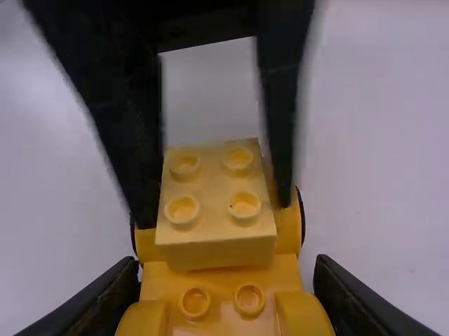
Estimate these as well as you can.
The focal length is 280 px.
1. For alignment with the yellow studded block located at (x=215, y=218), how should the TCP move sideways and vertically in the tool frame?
0.3 cm left; 2.7 cm up
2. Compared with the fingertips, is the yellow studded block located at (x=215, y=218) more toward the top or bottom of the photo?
top
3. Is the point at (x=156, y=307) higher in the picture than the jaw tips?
no
